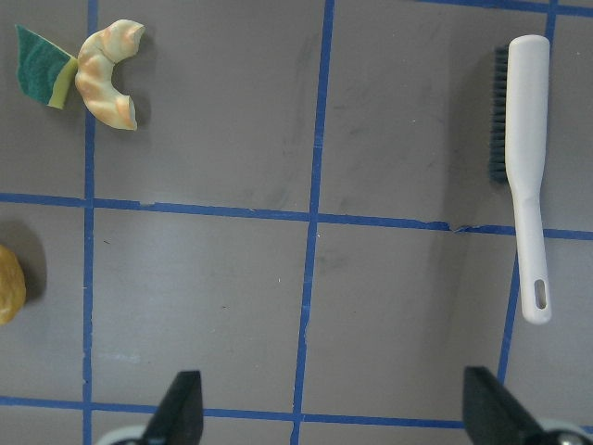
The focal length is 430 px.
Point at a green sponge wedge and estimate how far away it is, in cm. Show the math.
Location: (42, 68)
Edges: (26, 93), (51, 43)
Span in the image = √((51 − 26)² + (93 − 43)²) = 56 px
Actual span ≈ 5.6 cm
Distance from the camera = focal length × actual span ÷ span in the image = 430 × 5.6 ÷ 56 = 43.0 cm
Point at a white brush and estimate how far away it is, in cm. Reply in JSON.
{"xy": [523, 167], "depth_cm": 41.5}
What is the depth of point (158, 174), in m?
0.463
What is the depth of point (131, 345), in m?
0.489
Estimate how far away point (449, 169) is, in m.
0.469
